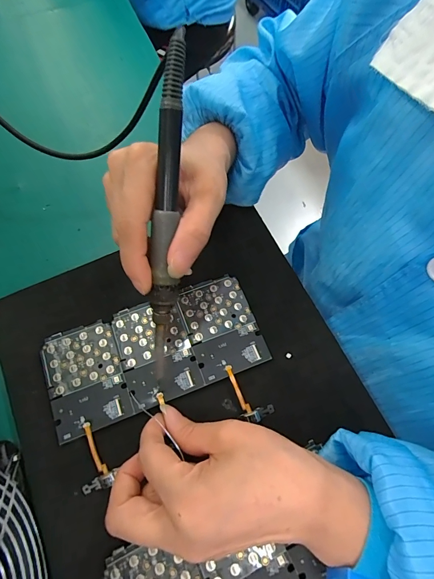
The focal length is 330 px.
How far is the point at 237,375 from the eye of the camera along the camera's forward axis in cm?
25.3

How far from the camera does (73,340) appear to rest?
259mm

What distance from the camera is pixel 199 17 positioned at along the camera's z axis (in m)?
0.674

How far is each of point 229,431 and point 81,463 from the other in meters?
0.113

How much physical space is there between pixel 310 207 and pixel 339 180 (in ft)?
3.145

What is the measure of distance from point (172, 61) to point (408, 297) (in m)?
0.207

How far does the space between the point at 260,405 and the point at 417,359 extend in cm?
11.4

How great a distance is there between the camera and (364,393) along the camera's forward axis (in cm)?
25.1

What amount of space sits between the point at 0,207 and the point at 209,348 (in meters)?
0.252

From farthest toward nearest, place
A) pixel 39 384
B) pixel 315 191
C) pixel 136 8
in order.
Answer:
1. pixel 315 191
2. pixel 136 8
3. pixel 39 384

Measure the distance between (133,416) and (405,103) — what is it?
275 mm

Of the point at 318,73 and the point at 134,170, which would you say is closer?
the point at 134,170

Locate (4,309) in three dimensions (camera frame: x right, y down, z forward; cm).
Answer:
(-17.8, 1.6, 27.3)

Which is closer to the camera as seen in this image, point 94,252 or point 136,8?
point 94,252

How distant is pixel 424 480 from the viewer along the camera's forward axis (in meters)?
0.167

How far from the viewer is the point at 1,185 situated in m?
0.327

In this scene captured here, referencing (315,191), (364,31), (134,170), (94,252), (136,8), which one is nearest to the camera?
(134,170)

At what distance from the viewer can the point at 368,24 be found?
0.670ft

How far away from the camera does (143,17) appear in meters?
0.648

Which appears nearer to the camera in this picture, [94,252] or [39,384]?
[39,384]

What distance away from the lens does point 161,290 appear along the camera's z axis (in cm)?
20.4

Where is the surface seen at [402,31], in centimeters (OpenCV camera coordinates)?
(10.2, -14.1, 17.8)

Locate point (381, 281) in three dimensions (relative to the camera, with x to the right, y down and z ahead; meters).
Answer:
(0.121, -0.006, 0.239)
